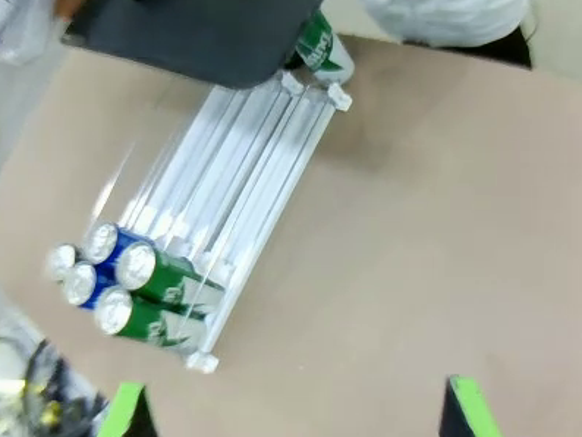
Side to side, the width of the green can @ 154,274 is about 5.2 centimeters.
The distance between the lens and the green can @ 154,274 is 52.8 centimeters.
